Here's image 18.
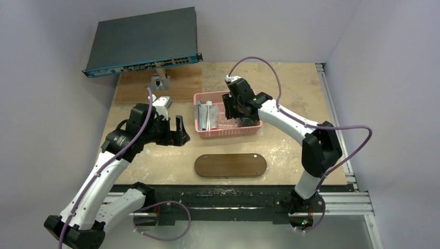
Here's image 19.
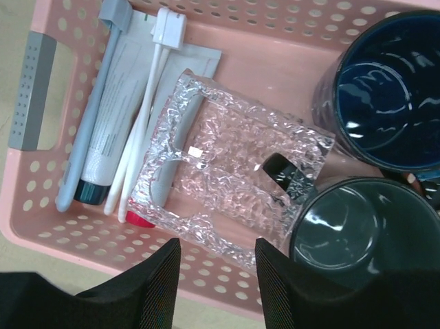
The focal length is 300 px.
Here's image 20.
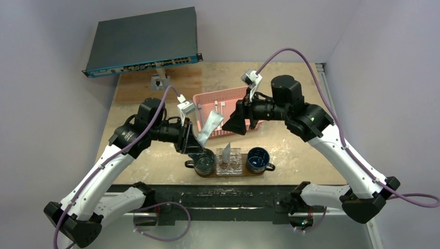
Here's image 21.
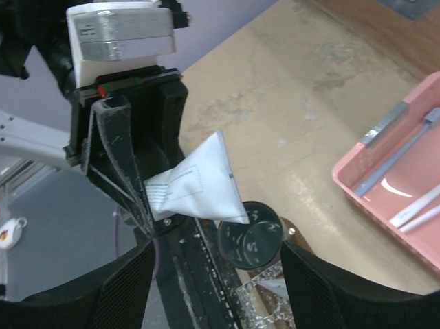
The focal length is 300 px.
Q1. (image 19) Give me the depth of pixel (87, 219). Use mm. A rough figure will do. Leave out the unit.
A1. 259

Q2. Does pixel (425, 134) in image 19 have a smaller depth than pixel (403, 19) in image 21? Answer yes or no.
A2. Yes.

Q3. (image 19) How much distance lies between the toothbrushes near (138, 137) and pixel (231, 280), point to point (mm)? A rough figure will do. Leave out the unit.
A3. 139

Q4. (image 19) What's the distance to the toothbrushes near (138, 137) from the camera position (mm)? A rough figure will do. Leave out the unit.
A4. 256

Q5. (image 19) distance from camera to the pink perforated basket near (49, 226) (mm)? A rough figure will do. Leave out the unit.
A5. 229

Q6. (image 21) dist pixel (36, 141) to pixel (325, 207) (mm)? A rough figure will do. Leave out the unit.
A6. 453

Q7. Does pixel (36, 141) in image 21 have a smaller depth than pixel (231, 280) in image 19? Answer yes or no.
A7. No.

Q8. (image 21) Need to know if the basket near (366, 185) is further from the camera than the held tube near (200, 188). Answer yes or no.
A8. Yes.

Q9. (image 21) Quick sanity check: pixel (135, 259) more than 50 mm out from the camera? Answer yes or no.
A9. Yes.

